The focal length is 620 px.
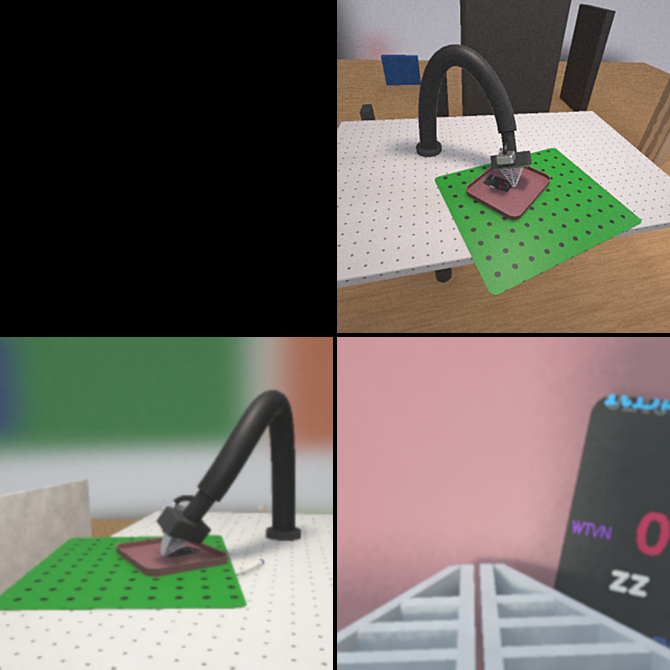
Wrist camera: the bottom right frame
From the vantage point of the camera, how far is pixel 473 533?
98mm

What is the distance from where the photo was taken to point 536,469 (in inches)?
3.79

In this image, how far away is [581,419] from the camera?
95 mm

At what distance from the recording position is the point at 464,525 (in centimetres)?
9.8

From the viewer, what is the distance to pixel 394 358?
107 millimetres

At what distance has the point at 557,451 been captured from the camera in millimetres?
96

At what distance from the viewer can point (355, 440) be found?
0.11 m

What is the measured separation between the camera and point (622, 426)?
0.09m

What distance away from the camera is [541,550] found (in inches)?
3.70
